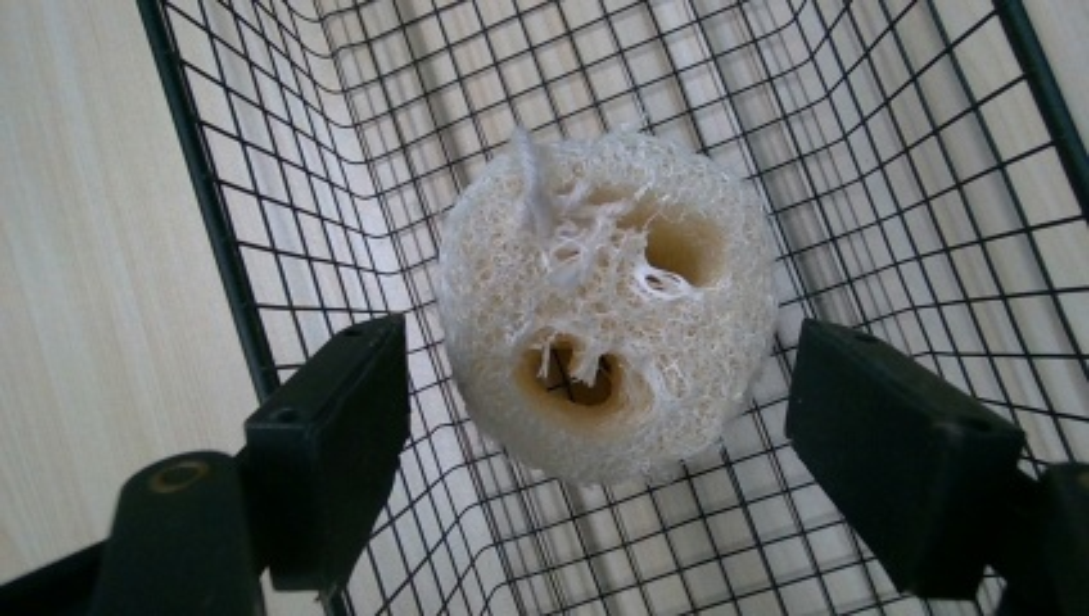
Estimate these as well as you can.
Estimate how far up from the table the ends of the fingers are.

The tool tip's height over the table is 6.5cm.

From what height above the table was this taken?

The camera is 17.7cm above the table.

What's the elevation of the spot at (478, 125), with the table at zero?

The spot at (478, 125) is 0.0cm above the table.

